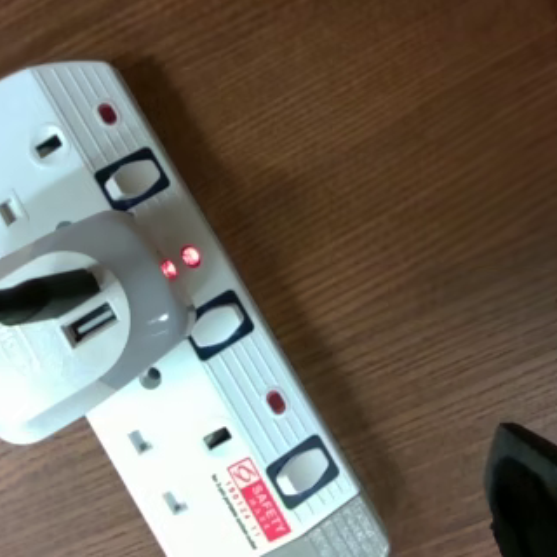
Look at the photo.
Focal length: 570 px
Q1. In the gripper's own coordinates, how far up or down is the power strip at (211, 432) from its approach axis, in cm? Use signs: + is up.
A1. -6

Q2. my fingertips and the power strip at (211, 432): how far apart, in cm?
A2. 9

